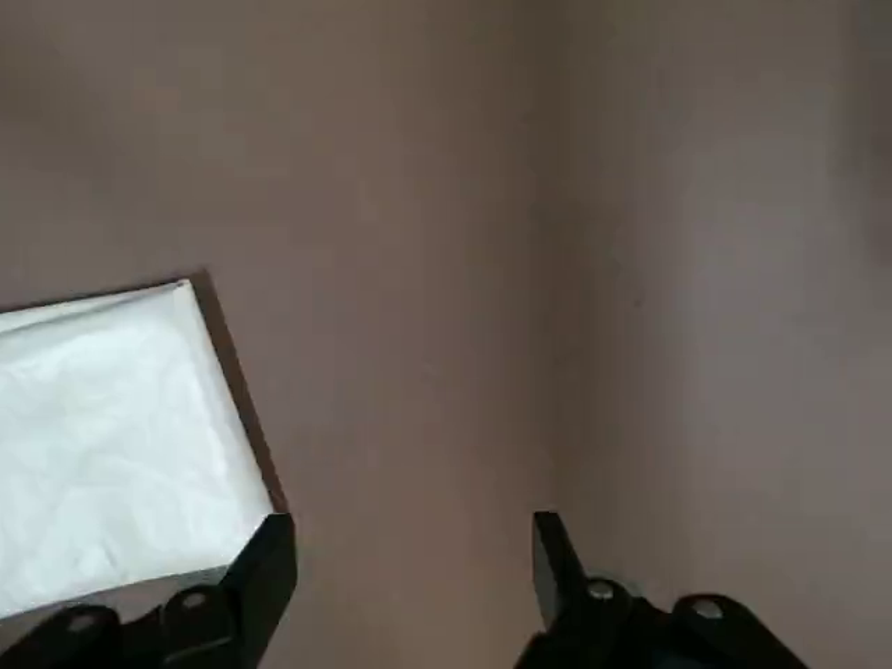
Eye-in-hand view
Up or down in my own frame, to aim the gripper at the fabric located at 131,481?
down
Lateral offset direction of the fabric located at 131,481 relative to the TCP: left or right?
left
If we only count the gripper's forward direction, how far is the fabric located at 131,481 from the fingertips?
approximately 29.8 cm
